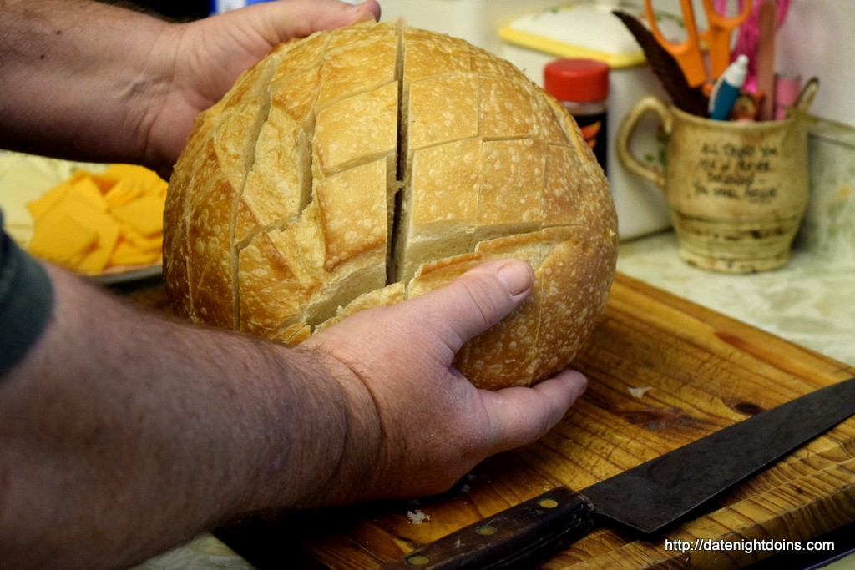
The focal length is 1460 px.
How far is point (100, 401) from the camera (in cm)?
54.6
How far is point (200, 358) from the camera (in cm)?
59.5
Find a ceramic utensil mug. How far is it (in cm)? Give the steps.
Position in the image: (727, 184)
Opposite edges: (632, 108), (794, 237)
Size in the image = sqrt((794 - 632)^2 + (237 - 108)^2) = 207 px
Physical size ≈ 14.1 cm
Depth = focal length * physical size / size in the image = 1460 * 14.1 / 207 = 99.4 cm
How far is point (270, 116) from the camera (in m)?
0.73
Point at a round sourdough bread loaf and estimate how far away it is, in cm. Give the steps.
Position in the image: (390, 198)
Opposite edges: (174, 174), (615, 221)
Size in the image = sqrt((615 - 174)^2 + (221 - 174)^2) = 443 px
Physical size ≈ 21.9 cm
Depth = focal length * physical size / size in the image = 1460 * 21.9 / 443 = 72.2 cm
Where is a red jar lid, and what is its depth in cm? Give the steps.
Position in the image: (576, 79)
Opposite edges: (543, 77), (608, 81)
Size in the image = sqrt((608 - 543)^2 + (81 - 77)^2) = 65 px
Physical size ≈ 4.5 cm
Depth = focal length * physical size / size in the image = 1460 * 4.5 / 65 = 101.1 cm
